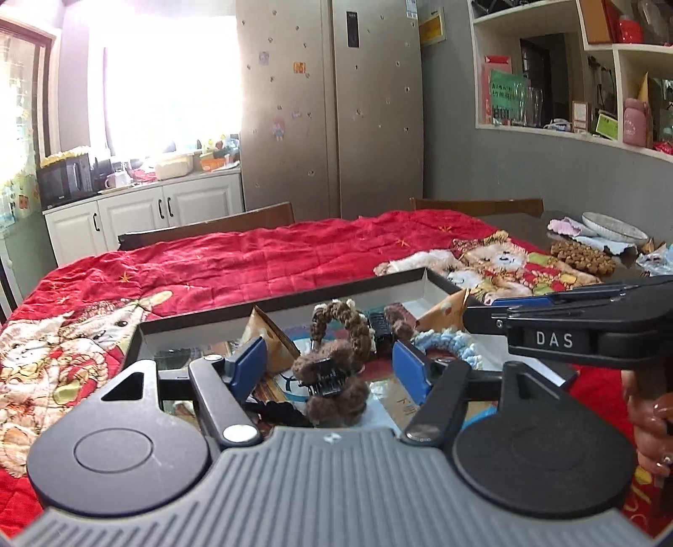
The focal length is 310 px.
distance camera to pixel (x=440, y=83)	1.33 meters
distance from camera to pixel (x=373, y=290)	0.33 meters
depth excess of pixel (x=271, y=147) over pixel (x=396, y=316)	1.04 meters
